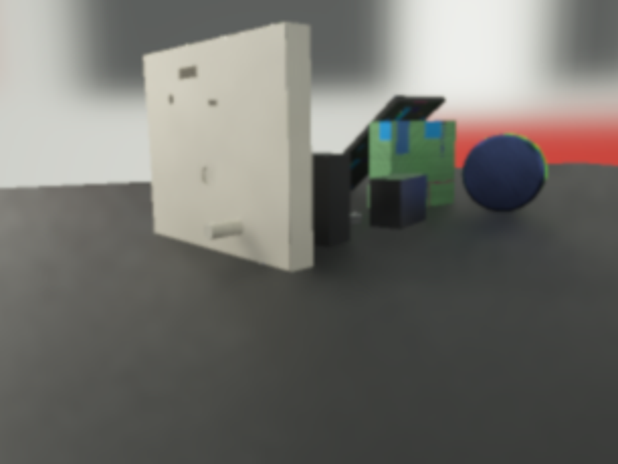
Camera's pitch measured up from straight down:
79°
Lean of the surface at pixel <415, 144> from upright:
0°
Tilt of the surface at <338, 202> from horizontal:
90°
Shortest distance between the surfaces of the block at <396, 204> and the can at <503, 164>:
7.8 cm
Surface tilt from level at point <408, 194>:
90°
